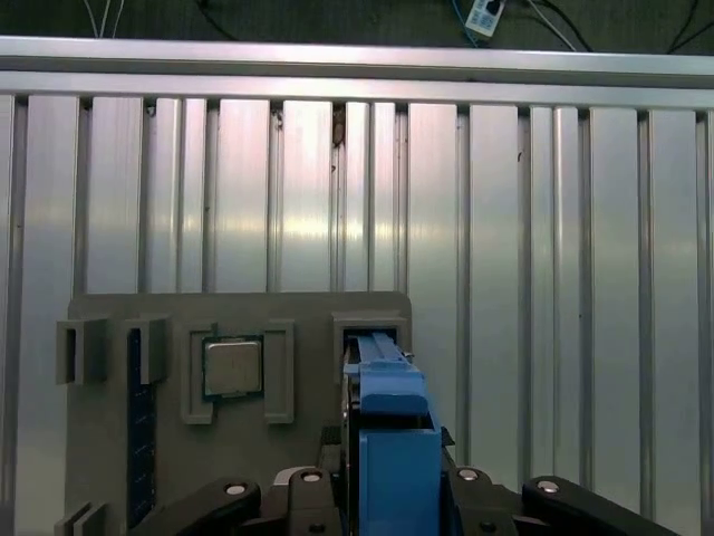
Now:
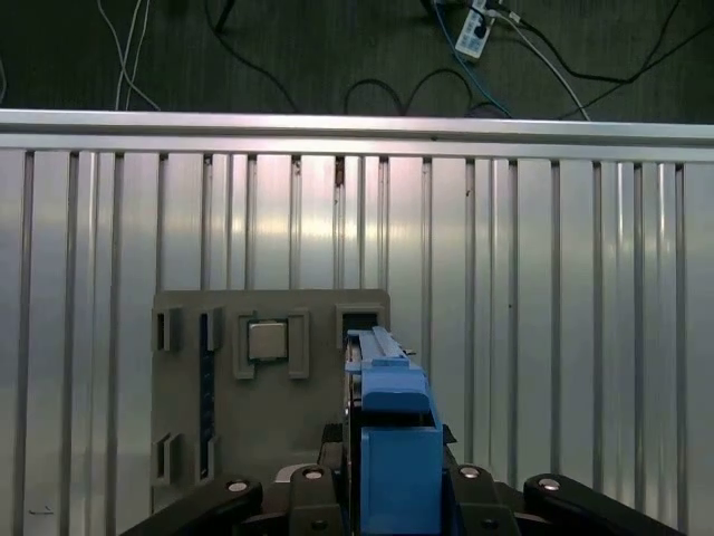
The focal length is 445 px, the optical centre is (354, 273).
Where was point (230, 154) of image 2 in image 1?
[181, 99]
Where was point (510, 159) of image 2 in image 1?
[580, 108]
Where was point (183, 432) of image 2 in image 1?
[111, 501]
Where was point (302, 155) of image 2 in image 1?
[286, 101]
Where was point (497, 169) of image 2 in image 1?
[561, 122]
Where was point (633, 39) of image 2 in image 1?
[660, 16]
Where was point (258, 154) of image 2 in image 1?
[221, 99]
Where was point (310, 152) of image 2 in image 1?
[297, 96]
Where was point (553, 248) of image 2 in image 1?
[640, 234]
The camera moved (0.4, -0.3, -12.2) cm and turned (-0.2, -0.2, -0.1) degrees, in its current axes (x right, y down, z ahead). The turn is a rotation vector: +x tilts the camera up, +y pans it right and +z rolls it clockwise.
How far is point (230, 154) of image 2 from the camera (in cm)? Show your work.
In image 1: (181, 99)
Lens distortion: small
Without the rotation = (181, 99) rotated by (0.2, 0.2, 0.1) degrees = (183, 97)
Shift in y = 97 - 154 = -57 px
Pixels from centre = 97 - 273 = -176 px
Depth = (focal length * move down - pixels from centre * move ahead) / shift = (445 * (-0.3) - (-176) * (-12.2)) / (-57) = (-133.5 - 2147.2) / (-57) = -2280.7 / (-57) = 40.0 cm
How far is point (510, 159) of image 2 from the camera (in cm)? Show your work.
In image 1: (580, 108)
Lens distortion: small
Without the rotation = (580, 108) rotated by (0.2, 0.2, 0.1) degrees = (583, 106)
Shift in x = 583 - 510 = 73 px
Pixels from centre = 583 - 354 = 229 px
Depth = (focal length * move right - pixels from centre * move ahead) / shift = (445 * 0.4 - 229 * (-12.2)) / 73 = (178 - (-2793.8)) / 73 = 2971.8 / 73 = 40.7 cm
